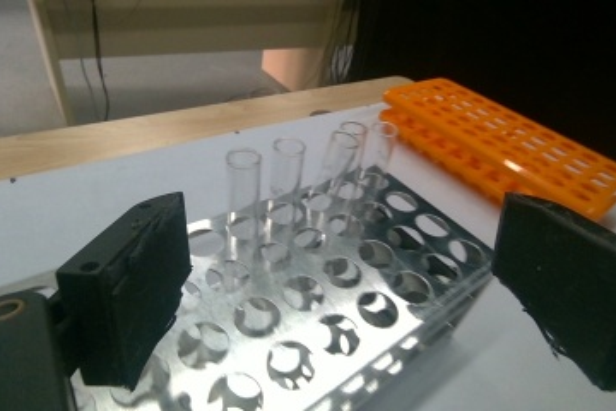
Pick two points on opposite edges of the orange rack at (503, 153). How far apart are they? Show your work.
Real size ~ 23.7 cm
Opposite edges: (383, 95), (608, 208)
Size in pixels = sqrt((608 - 383)**2 + (208 - 95)**2) = 252 px
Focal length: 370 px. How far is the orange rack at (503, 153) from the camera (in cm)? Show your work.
Distance from the camera = focal length * real size / size in pixels = 370 * 23.7 / 252 = 34.8 cm
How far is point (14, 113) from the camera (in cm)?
152.8
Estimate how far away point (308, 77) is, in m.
1.96
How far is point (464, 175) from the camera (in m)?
0.38
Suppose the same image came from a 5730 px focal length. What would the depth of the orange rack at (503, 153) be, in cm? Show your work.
Distance from the camera = focal length * real size / size in pixels = 5730 * 23.7 / 252 = 538.9 cm
